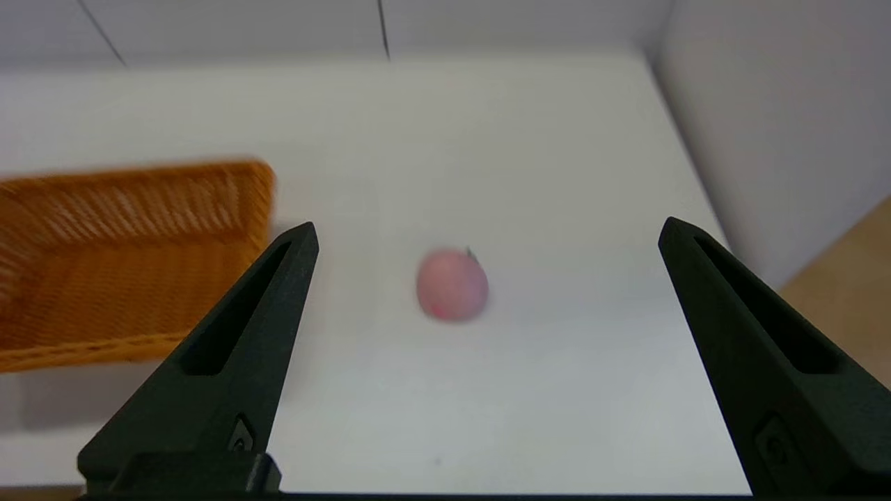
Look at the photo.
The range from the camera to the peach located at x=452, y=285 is 37.8 cm.
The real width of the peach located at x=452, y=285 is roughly 6.5 cm.
